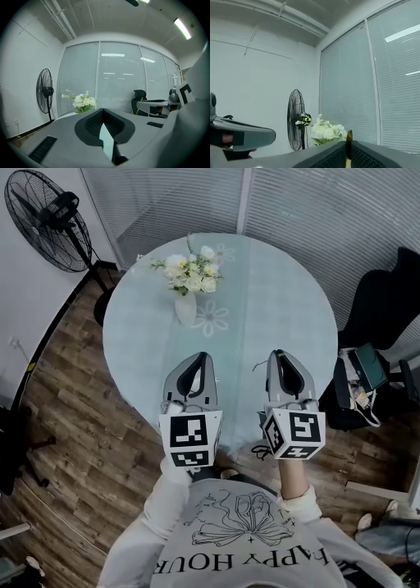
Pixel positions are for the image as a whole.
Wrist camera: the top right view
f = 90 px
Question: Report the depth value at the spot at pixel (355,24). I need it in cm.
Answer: 121.3 cm

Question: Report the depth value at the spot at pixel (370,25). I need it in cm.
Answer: 99.4 cm

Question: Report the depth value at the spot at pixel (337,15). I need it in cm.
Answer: 177.5 cm

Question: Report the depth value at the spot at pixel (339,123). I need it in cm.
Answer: 116.5 cm

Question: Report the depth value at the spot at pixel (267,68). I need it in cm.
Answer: 169.3 cm

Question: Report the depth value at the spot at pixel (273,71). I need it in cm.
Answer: 172.5 cm

